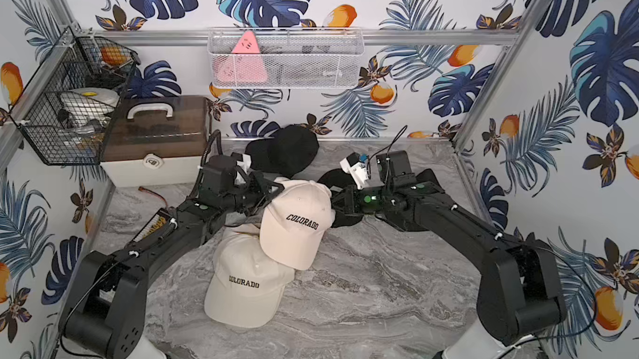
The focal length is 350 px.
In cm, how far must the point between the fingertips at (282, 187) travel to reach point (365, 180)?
19.5
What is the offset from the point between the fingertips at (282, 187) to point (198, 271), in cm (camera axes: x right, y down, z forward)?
-22.2, 22.6, 8.3
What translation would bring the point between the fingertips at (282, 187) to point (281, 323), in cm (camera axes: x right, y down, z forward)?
-0.5, 33.2, 0.0
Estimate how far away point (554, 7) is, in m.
0.853
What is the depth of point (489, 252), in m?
0.496
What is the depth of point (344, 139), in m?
1.285
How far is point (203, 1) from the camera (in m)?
0.884
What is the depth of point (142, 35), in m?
0.973
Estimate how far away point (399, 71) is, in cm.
105.4
